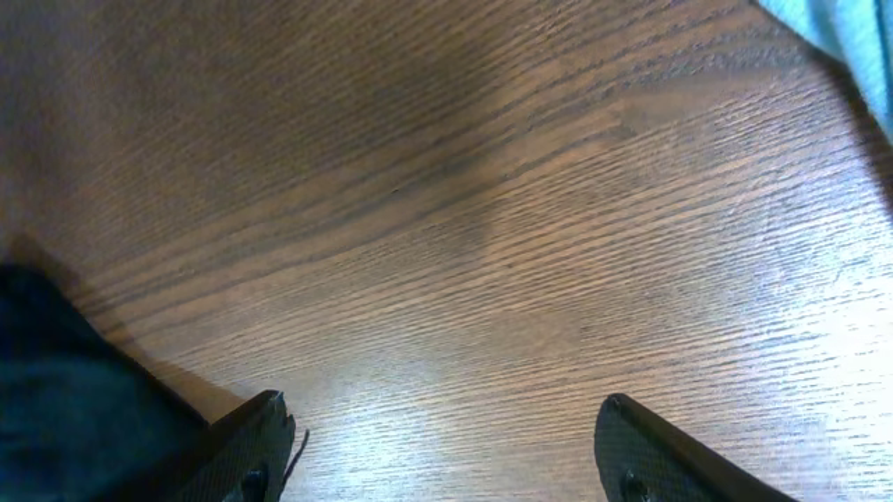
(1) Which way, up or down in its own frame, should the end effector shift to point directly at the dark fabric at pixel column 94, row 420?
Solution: down
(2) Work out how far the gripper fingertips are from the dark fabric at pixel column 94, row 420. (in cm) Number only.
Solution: 22.4
